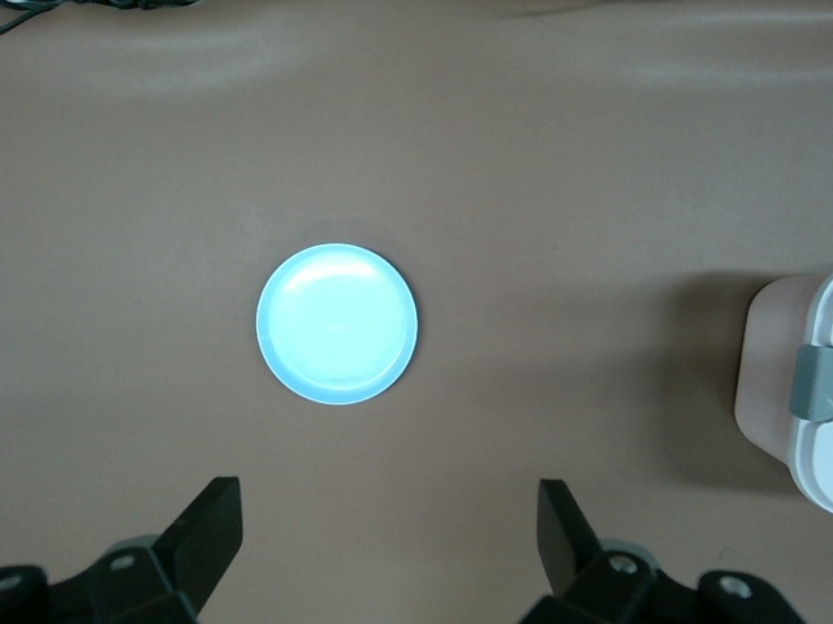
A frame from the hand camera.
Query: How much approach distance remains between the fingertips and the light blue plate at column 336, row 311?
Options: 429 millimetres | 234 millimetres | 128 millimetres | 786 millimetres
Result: 429 millimetres
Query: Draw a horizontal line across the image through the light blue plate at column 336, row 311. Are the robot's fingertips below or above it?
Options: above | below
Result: below
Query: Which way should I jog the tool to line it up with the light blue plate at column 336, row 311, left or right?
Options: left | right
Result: left
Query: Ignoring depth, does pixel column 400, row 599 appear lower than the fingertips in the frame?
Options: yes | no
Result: yes
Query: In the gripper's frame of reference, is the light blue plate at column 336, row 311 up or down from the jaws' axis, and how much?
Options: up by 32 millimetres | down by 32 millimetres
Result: up by 32 millimetres
